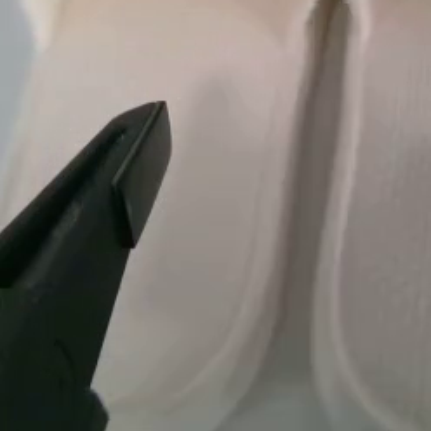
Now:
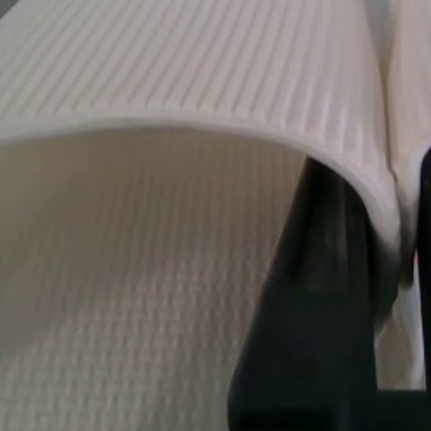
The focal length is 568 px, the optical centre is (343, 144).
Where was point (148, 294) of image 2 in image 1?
out of view
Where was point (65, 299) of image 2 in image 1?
out of view
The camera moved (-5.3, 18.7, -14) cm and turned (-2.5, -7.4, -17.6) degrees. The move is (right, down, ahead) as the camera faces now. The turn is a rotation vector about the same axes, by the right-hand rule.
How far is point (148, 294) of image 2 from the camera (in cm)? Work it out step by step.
In image 1: out of view, so can't triangulate
Depth by eye ≈ 19.2 cm
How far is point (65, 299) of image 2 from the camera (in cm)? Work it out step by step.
In image 1: out of view, so can't triangulate
Depth by eye ≈ 19.3 cm
